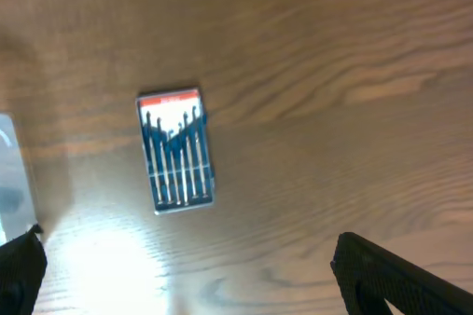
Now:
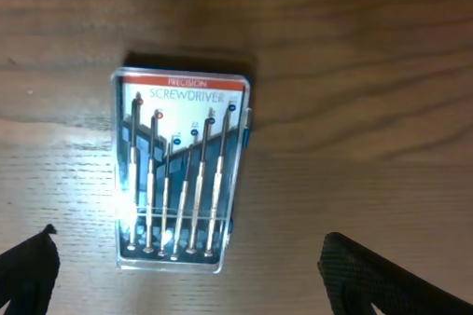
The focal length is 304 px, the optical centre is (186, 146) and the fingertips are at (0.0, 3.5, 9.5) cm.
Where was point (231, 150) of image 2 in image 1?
[200, 129]
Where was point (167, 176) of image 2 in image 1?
[171, 151]
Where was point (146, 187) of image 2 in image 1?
[161, 161]
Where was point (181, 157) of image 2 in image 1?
[176, 139]
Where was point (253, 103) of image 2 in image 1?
[203, 102]
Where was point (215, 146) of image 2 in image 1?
[192, 129]
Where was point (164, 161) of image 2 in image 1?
[168, 143]
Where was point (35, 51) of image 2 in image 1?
[95, 101]
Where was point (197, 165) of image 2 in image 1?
[185, 142]
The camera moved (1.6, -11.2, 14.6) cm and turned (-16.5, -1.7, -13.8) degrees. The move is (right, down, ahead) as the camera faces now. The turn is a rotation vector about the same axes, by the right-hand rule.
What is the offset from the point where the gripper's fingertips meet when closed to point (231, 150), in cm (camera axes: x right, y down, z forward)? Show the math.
Match in image 1: (200, 129)
Lens distortion: small
Without the rotation = (200, 129) rotated by (16.5, 1.7, 13.8) degrees = (225, 43)
Parallax in y = 43 - 150 = -107 px
Pixels from centre = 43 - 146 = -103 px
Depth = (focal length * move down - pixels from centre * move ahead) / parallax = (304 * (-11.2) - (-103) * 14.6) / (-107) = (-3404.8 - (-1503.8)) / (-107) = -1901 / (-107) = 17.8 cm
Right of the camera = (x - centre x) * depth / focal length = (231 - 186) * 17.8 / 304 = 2.6 cm
Down from the camera = (y - centre y) * depth / focal length = (150 - 146) * 17.8 / 304 = 0.2 cm
Offset = (right, down, depth) - fingertips = (2.6, 0.2, 17.8) - (0.0, 3.5, 9.5) = (2.6, -3.3, 8.3) cm
Between the fingers? no
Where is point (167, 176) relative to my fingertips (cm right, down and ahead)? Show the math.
Match in image 1: (171, 151)
Lens distortion: small
Without the rotation = (171, 151) rotated by (16.5, 1.7, 13.8) degrees = (190, 59)
Parallax in y = 59 - 176 = -117 px
Pixels from centre = 59 - 146 = -87 px
Depth = (focal length * move down - pixels from centre * move ahead) / parallax = (304 * (-11.2) - (-87) * 14.6) / (-117) = (-3404.8 - (-1270.2)) / (-117) = -2134.6 / (-117) = 18.2 cm
Right of the camera = (x - centre x) * depth / focal length = (167 - 186) * 18.2 / 304 = -1.1 cm
Down from the camera = (y - centre y) * depth / focal length = (176 - 146) * 18.2 / 304 = 1.8 cm
Offset = (right, down, depth) - fingertips = (-1.1, 1.8, 18.2) - (0.0, 3.5, 9.5) = (-1.1, -1.7, 8.7) cm
Between the fingers? no
